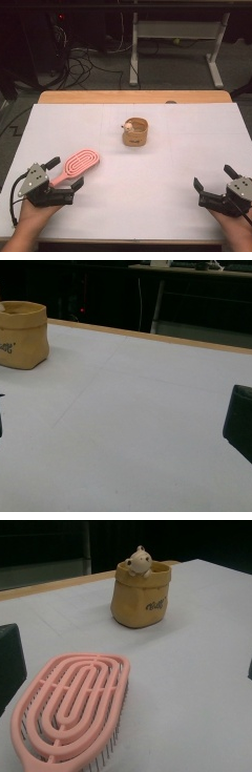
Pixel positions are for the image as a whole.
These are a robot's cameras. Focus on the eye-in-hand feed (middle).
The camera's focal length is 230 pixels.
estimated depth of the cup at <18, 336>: 0.27 m
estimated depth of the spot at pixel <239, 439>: 0.09 m
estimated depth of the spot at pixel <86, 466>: 0.18 m
